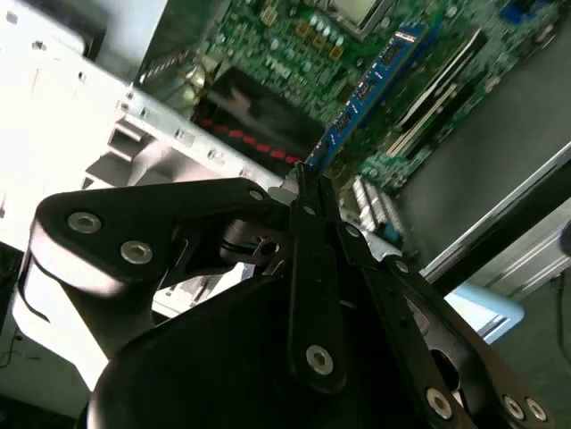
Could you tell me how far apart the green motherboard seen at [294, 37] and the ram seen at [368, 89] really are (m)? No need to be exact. Approx. 0.19 meters.
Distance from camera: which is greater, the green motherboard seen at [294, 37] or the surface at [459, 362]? The green motherboard seen at [294, 37].
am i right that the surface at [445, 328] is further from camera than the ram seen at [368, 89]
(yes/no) No.
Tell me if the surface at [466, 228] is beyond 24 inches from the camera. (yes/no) No.
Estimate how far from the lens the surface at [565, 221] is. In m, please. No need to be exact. Approx. 0.42 meters.
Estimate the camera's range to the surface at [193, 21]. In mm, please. Approx. 265 millimeters.
